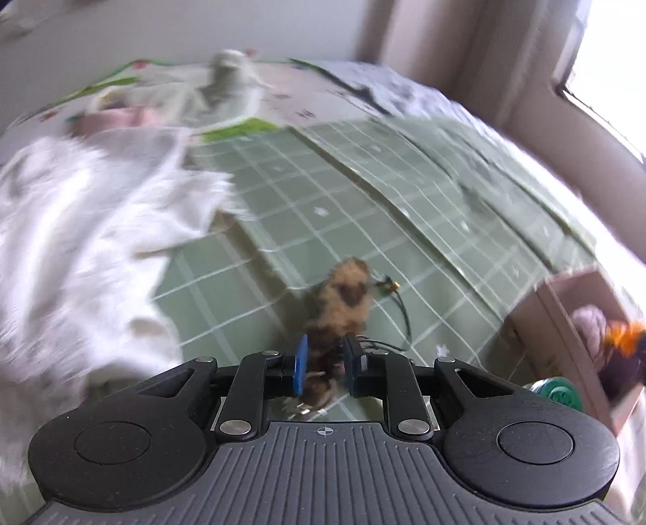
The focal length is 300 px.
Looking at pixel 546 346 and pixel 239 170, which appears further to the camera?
pixel 239 170

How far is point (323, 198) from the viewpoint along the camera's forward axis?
1.178 ft

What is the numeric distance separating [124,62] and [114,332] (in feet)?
3.476

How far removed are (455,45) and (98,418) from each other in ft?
6.464

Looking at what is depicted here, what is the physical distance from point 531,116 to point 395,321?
170.4 cm

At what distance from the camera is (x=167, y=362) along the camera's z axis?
0.560ft

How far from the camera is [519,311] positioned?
0.289 meters

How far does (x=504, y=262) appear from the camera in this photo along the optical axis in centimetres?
36.4

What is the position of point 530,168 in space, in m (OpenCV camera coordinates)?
(0.577, -0.279, 0.665)

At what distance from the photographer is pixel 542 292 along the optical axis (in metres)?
0.258

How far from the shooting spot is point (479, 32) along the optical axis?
1162 mm

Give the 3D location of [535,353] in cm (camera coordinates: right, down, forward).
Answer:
(23.5, 9.5, 26.4)

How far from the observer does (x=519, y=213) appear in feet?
1.506

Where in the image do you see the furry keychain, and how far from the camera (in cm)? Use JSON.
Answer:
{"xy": [343, 301], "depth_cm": 23.5}

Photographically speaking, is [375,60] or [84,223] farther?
[375,60]

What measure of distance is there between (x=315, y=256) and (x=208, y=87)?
0.434 meters

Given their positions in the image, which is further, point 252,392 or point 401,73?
point 401,73

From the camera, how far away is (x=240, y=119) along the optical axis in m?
0.458
